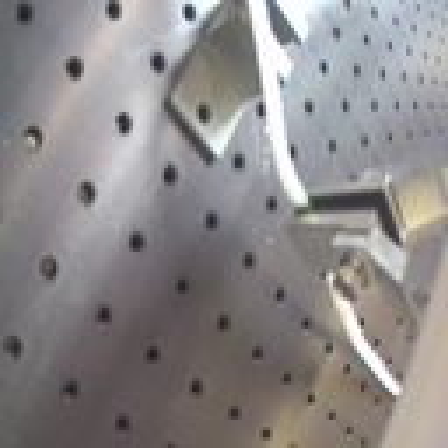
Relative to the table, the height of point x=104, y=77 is 0.0 cm.
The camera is 12.9 cm above the table.
